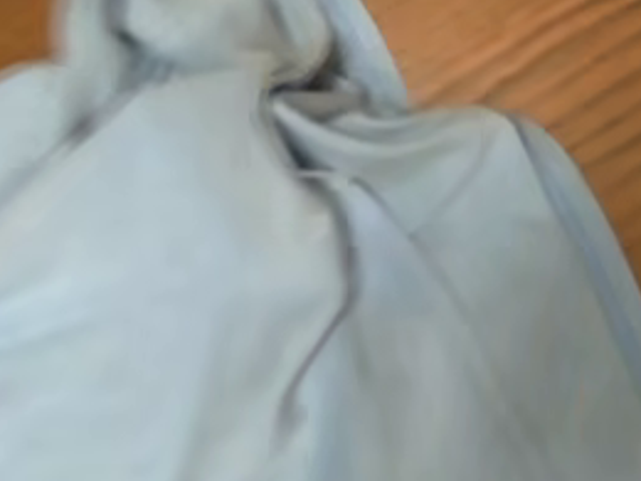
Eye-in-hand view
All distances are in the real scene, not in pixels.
[INFO] the spot at pixel (205, 260)–the spot at pixel (442, 361) distance: 99 mm
[INFO] the spot at pixel (602, 390) / the spot at pixel (131, 386) distance: 179 mm
[INFO] the spot at pixel (602, 390) camera range: 292 mm
